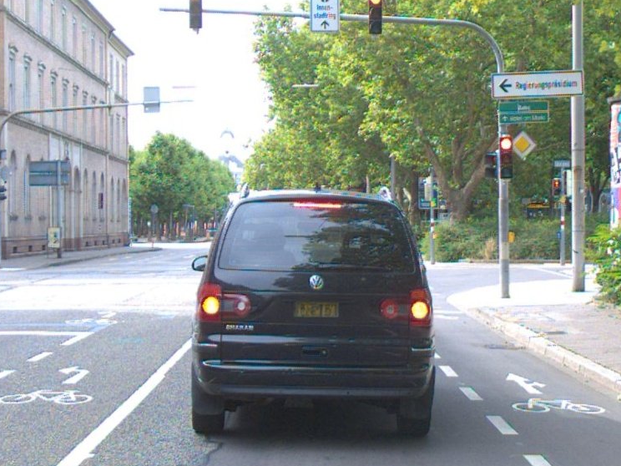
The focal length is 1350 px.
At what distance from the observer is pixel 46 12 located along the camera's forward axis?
6706cm

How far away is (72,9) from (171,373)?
207 feet

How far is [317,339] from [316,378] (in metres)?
0.25

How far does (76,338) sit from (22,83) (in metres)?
45.6

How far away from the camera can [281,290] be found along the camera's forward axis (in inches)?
358

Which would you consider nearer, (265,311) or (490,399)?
(265,311)

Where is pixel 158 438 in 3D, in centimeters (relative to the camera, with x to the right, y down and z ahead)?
(-108, 139, 964)

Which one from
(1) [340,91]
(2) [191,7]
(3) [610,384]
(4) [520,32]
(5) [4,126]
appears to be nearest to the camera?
(3) [610,384]

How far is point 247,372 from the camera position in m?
8.97

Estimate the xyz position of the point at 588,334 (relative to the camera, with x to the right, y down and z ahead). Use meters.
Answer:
(3.67, 1.27, 17.64)

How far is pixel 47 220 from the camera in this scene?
66.8 meters

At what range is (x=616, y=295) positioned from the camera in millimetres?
22065

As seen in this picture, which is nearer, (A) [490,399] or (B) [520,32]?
(A) [490,399]

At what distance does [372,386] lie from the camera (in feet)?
29.3

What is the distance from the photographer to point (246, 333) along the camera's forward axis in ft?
29.7

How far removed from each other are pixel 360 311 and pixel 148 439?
1.78 m

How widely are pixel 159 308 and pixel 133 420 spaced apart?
13524 millimetres

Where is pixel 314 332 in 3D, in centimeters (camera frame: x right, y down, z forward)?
(3, 63, 899)

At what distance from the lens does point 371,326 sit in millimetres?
9034

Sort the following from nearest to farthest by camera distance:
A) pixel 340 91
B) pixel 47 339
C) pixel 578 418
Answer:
pixel 578 418 < pixel 47 339 < pixel 340 91

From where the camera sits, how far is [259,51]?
71257 millimetres

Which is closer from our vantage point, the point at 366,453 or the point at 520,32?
the point at 366,453

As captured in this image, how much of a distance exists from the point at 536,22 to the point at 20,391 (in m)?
39.7
